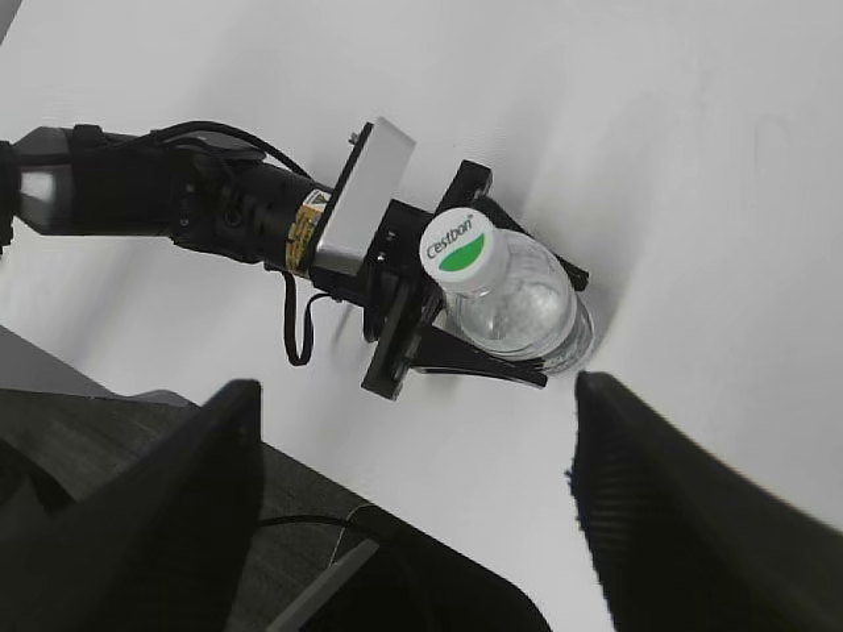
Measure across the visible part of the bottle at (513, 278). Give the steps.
Actual size ≈ 5.9 cm
Endpoints: (480, 346), (533, 239)
Size in the image = √((533 − 480)² + (346 − 239)²) = 119 px
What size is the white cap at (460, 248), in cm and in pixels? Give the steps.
Actual size ≈ 3.5 cm
Endpoints: (432, 220), (493, 282)
Size in the image = √((493 − 432)² + (282 − 220)²) = 87 px
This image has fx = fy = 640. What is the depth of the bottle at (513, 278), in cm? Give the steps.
Distance = focal length × actual size ÷ size in the image = 640 × 5.9 ÷ 119 = 31.7 cm
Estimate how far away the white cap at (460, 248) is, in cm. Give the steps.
Distance = focal length × actual size ÷ size in the image = 640 × 3.5 ÷ 87 = 25.7 cm
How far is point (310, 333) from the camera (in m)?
0.459
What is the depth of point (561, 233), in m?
0.421
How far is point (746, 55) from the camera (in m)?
0.395
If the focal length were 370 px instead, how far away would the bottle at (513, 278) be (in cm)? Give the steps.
Distance = focal length × actual size ÷ size in the image = 370 × 5.9 ÷ 119 = 18.3 cm
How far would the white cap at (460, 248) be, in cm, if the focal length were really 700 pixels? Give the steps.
Distance = focal length × actual size ÷ size in the image = 700 × 3.5 ÷ 87 = 28.2 cm
